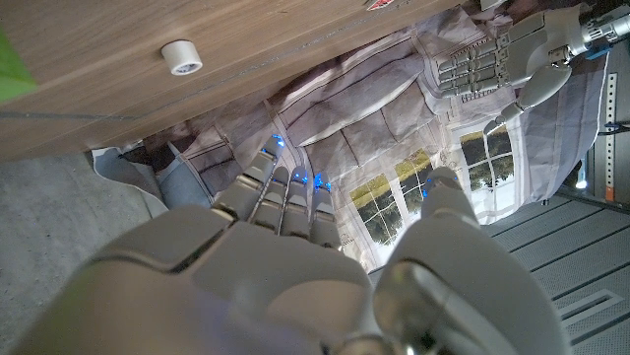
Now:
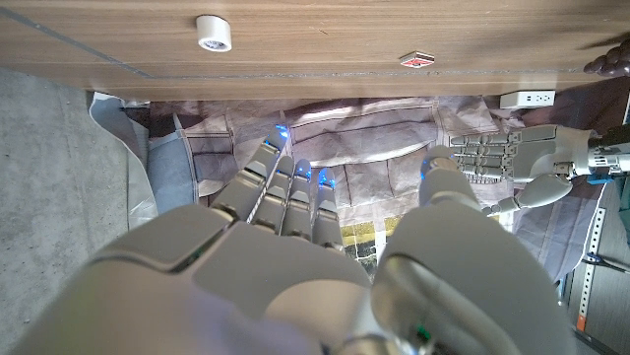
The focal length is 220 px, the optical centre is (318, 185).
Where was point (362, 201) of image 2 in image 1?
[368, 158]
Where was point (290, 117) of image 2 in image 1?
[276, 103]
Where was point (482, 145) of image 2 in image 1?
[472, 60]
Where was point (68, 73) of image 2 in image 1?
[64, 143]
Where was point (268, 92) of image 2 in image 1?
[246, 87]
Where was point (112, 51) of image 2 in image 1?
[96, 109]
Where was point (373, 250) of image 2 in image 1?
[392, 199]
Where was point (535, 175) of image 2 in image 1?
[531, 71]
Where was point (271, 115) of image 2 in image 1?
[256, 109]
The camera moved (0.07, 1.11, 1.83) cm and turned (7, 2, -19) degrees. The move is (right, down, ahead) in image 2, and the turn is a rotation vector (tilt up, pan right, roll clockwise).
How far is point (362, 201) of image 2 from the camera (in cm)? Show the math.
Match in image 1: (368, 158)
Lens distortion: small
Corrected for the turn = (368, 158) rotated by (-7, -2, 19) degrees = (362, 201)
Disparity in x = 362 − 362 = 0 px, too small to triangulate
Depth by eye ≈ 80.8 cm
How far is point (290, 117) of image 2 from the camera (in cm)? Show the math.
Match in image 1: (276, 103)
Lens distortion: small, but non-square pixels can throw off triangulation
Depth by eye ≈ 75.3 cm
